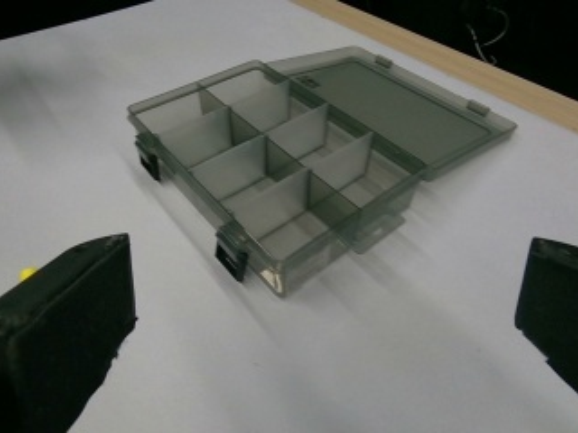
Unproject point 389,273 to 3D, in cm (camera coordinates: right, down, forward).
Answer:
(6.5, 3.7, 25.6)

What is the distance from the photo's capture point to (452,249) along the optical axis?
26.8 centimetres

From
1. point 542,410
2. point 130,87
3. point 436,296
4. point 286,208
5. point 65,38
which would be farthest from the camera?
point 65,38

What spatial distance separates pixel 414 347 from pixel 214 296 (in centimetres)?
12.3

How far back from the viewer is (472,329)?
0.230m

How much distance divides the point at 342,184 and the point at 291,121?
6.2 centimetres

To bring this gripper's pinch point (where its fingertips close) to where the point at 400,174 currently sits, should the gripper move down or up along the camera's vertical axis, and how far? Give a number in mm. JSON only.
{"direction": "up", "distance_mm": 38}

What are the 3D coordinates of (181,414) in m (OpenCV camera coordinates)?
(-0.055, 0.102, 0.200)

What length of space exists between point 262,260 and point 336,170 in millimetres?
101

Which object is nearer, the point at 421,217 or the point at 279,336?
the point at 279,336

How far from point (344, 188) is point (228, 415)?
0.181 metres

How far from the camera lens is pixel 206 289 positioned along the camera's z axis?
24.9 centimetres

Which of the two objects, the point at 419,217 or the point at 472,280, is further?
the point at 419,217

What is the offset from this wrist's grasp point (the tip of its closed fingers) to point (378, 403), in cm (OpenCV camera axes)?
(3.9, 9.0, 9.0)

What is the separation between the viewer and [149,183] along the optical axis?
0.315 meters

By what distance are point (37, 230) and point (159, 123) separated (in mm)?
126

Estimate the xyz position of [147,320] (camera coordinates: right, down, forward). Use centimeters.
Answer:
(-8.6, 6.3, 23.5)

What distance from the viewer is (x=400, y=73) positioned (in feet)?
1.360

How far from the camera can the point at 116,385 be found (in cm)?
21.0

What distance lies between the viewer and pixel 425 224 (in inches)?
11.14

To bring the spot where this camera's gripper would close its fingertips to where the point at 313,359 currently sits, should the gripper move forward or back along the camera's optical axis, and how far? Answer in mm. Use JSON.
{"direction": "forward", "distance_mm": 106}

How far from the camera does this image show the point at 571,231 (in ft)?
0.901

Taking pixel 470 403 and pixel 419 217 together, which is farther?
pixel 419 217

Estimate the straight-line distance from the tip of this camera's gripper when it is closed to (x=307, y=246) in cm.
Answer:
11.0

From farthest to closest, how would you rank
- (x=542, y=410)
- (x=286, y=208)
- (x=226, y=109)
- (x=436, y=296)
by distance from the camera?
(x=226, y=109), (x=286, y=208), (x=436, y=296), (x=542, y=410)

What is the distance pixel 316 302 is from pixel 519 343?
11.6cm

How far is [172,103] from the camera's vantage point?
0.330 m
